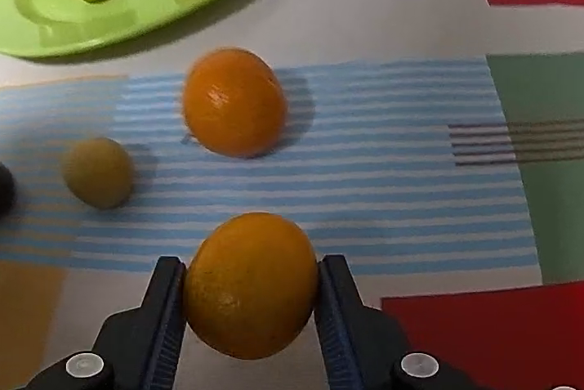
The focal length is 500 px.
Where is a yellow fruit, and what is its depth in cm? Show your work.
Position in the image: (95, 168)
Endpoints: (97, 138), (97, 208)
Apparent size = 208 - 138 = 70 px
Physical size: about 2.6 cm
Distance = focal length * physical size / apparent size = 500 * 2.6 / 70 = 18.6 cm
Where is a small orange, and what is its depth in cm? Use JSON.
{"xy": [249, 282], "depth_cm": 10.1}
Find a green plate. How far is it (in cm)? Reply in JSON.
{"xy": [13, 13], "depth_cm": 28.5}
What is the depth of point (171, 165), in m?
0.200
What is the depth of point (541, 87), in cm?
19.2
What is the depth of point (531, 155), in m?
0.173
